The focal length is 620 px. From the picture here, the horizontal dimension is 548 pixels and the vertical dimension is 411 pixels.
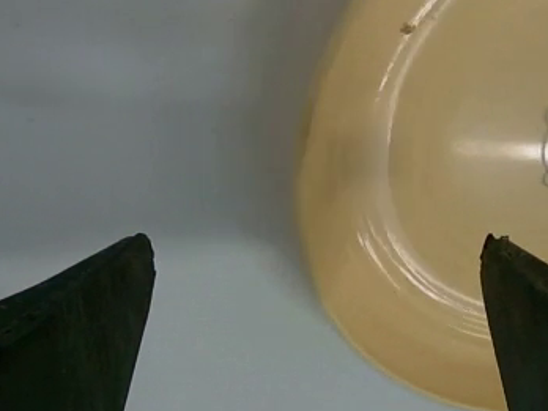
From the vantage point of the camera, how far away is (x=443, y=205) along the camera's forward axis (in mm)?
197

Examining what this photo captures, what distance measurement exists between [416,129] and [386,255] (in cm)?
4.9

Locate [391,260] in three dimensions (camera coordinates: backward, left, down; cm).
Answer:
(-21.0, -4.0, 1.9)

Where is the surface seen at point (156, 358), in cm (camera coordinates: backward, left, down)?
(-23.2, 4.2, 5.5)

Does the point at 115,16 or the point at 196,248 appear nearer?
the point at 115,16

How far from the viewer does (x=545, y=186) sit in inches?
7.58

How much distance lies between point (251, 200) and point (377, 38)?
0.211 feet

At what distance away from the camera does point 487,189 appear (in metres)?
0.19

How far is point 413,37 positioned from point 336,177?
46 mm

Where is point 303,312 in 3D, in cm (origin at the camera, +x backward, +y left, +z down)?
(-22.2, -1.1, 3.8)

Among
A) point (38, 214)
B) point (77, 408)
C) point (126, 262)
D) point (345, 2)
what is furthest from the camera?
point (38, 214)

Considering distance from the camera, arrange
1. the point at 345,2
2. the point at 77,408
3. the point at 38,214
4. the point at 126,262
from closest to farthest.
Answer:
the point at 77,408
the point at 126,262
the point at 345,2
the point at 38,214

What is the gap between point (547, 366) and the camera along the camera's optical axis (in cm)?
9.9

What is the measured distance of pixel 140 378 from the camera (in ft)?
0.78

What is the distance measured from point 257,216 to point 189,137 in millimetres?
34

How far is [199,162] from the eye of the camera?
7.43 inches

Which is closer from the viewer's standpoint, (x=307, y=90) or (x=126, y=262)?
(x=126, y=262)

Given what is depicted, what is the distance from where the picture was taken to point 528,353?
109 mm

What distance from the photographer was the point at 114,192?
0.637ft

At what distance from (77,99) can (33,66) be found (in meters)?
0.01

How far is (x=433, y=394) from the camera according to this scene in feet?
0.69

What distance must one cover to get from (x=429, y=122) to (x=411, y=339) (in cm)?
8.4

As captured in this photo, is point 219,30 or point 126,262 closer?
point 126,262
